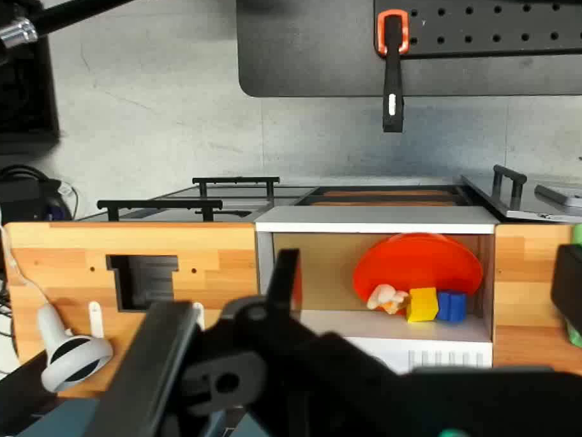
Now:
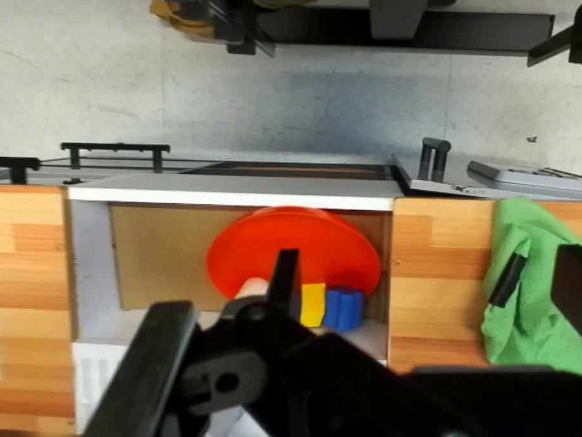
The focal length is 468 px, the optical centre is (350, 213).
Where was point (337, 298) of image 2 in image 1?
[448, 298]
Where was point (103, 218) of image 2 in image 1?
[269, 242]
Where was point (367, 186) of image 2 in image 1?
[466, 213]
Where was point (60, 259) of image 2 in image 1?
[251, 274]
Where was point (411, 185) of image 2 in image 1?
[507, 214]
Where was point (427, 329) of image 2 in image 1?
[523, 319]
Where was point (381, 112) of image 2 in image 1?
[449, 140]
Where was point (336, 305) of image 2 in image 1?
[447, 303]
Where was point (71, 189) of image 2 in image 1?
[257, 224]
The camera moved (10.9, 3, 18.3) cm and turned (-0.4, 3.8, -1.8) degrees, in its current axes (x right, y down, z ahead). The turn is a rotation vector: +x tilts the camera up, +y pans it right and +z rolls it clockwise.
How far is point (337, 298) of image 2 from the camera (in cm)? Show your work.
Match in image 1: (448, 298)
Lens distortion: small
Without the rotation = (448, 298) rotated by (0.4, -3.8, 1.8) degrees = (413, 296)
Shift in x = 413 - 337 = 76 px
Pixels from centre = 413 - 350 = 63 px
Depth = (focal length × move right - pixels from centre × move ahead) / shift = (468 × 10.9 - 63 × 18.3) / 76 = (5101.2 - 1152.9) / 76 = 3948.3 / 76 = 52.0 cm
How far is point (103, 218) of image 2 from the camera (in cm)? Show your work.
Match in image 1: (269, 242)
Lens distortion: small
Without the rotation = (269, 242) rotated by (0.4, -3.8, 1.8) degrees = (236, 236)
Shift in x = 236 - 103 = 133 px
Pixels from centre = 236 - 350 = -114 px
Depth = (focal length × move right - pixels from centre × move ahead) / shift = (468 × 10.9 - (-114) × 18.3) / 133 = (5101.2 - (-2086.2)) / 133 = 7187.4 / 133 = 54.0 cm
